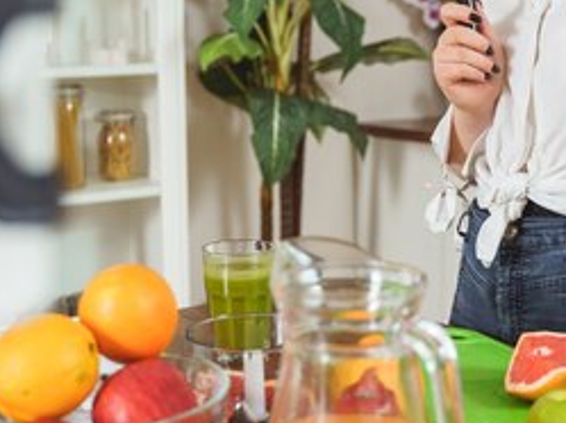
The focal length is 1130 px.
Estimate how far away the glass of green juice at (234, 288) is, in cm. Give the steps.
Opposite edges: (236, 239), (240, 350)
True span ≈ 11.4 cm
Span in pixels = √((240 - 236)² + (350 - 239)²) = 111 px
Distance from the camera = focal length × true span / span in pixels = 1130 × 11.4 / 111 = 116.1 cm
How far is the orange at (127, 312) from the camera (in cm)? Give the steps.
Opposite edges: (76, 312), (178, 312)
True span ≈ 7.4 cm
Span in pixels = 178 - 76 = 102 px
Distance from the camera = focal length × true span / span in pixels = 1130 × 7.4 / 102 = 82.0 cm
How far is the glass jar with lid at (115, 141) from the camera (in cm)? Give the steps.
Opposite edges: (117, 109), (118, 182)
True span ≈ 19.9 cm
Span in pixels = √((118 - 117)² + (182 - 109)²) = 73 px
Distance from the camera = focal length × true span / span in pixels = 1130 × 19.9 / 73 = 308.0 cm
